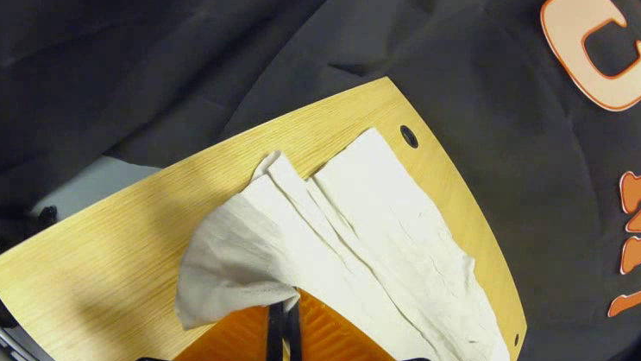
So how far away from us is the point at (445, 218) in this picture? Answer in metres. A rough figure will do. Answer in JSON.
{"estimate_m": 0.48}
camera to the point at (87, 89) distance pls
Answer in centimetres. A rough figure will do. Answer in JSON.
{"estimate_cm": 35}
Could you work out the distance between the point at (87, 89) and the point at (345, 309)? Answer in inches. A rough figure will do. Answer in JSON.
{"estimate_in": 23}
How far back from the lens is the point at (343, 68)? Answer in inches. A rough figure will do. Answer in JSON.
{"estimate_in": 22}
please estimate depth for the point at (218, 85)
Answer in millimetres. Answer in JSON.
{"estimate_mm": 588}
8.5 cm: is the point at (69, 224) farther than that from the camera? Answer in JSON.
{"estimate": true}
